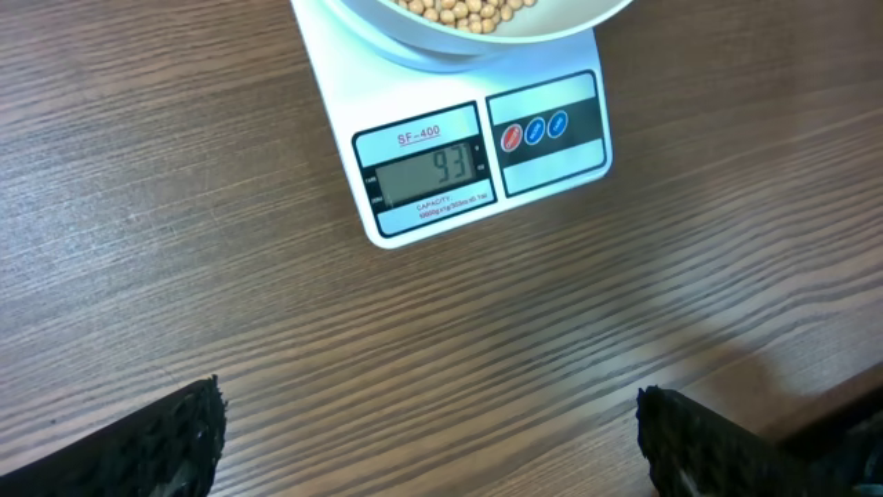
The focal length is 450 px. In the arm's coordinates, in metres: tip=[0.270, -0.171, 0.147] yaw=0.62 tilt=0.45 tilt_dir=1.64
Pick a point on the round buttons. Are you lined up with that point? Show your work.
Round buttons: pixel (534, 131)
Spot straight below the gripper: (369, 287)
Offset right in the image ~ 0.088 m
Offset up in the image ~ 0.087 m
Image right, in the arm's axes = (cos(yaw), sin(yaw)) = (cos(0.62), sin(0.62)) = (0.814, 0.581)
Image up, in the arm's axes = (-sin(yaw), cos(yaw)) = (-0.581, 0.814)
Move = offset right * image right + offset up * image up = 0.088 * (0.814, 0.581) + 0.087 * (-0.581, 0.814) = (0.021, 0.122) m
New position = tip + move = (0.270, -0.171) + (0.021, 0.122) = (0.291, -0.049) m
Distance to move = sqrt(0.021**2 + 0.122**2) = 0.124 m
Lined up (within 0.02 m)? 0.124 >= 0.02, so no
